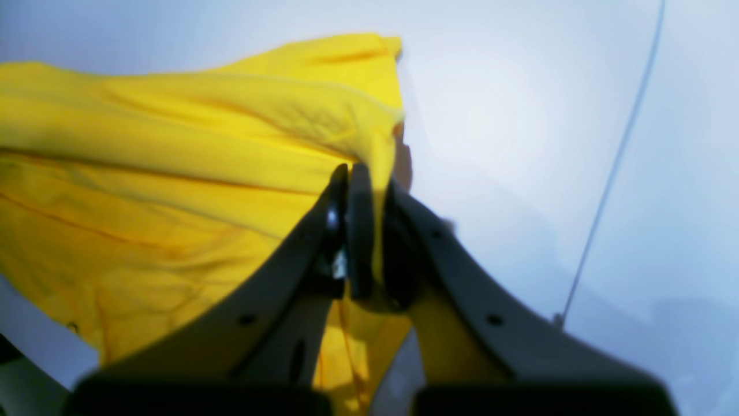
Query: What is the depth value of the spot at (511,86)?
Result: 188 mm
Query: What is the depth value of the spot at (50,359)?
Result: 314 mm
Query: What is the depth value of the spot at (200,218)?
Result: 208 mm
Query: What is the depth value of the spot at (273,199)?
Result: 190 mm
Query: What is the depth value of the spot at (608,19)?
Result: 172 mm
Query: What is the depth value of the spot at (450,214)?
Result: 204 mm
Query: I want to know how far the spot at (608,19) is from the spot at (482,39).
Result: 66 mm
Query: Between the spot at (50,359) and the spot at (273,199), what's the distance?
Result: 333 mm
